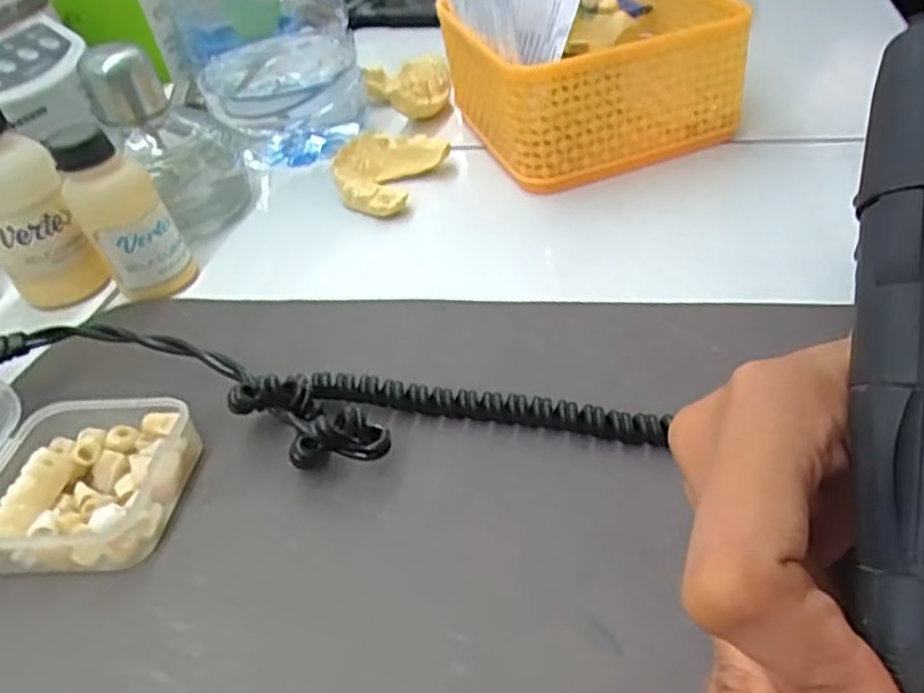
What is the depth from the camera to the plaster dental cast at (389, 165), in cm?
38.2
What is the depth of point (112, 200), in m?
0.297
